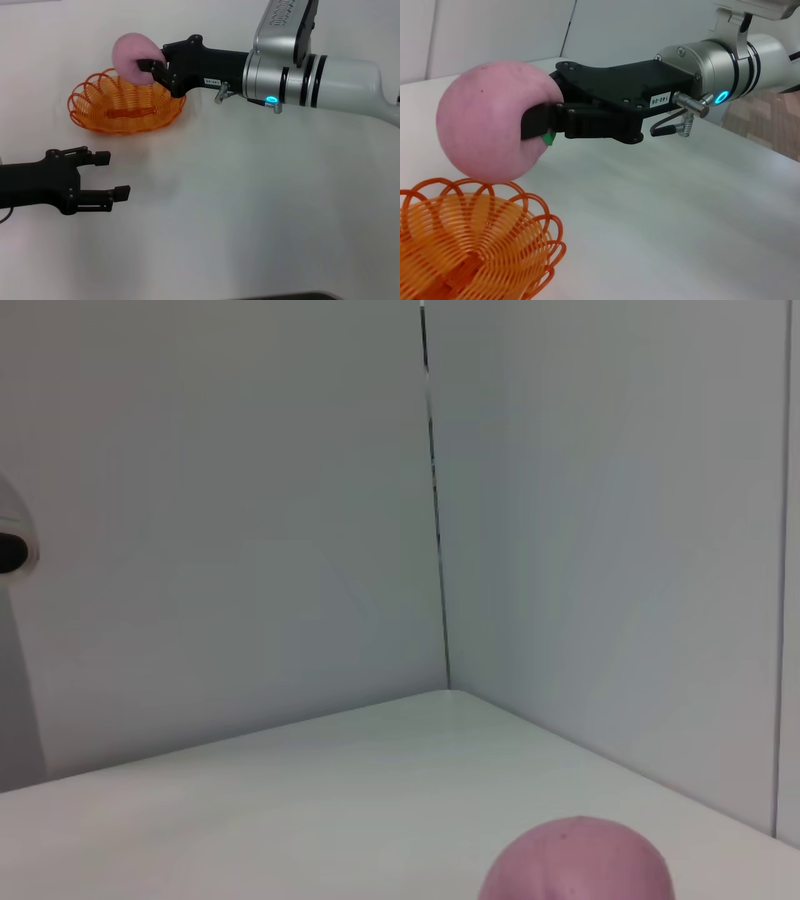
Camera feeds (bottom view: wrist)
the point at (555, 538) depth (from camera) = 0.626 m
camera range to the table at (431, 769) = 0.623 m
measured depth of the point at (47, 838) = 0.556 m
